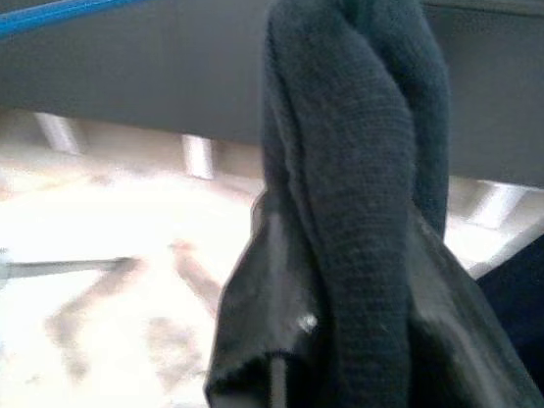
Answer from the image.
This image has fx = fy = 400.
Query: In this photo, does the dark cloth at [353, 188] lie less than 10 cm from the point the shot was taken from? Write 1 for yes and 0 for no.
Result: 1
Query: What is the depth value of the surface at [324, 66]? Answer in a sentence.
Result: I'd say 6.2 cm.
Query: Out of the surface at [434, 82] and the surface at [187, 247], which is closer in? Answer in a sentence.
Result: The surface at [434, 82] is closer to the camera.
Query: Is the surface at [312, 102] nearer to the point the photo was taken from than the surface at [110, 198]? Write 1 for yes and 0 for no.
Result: 1
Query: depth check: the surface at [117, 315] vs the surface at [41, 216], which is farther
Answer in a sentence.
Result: The surface at [41, 216] sits farther back.
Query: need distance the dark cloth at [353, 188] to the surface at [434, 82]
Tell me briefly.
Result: ~4.5 cm
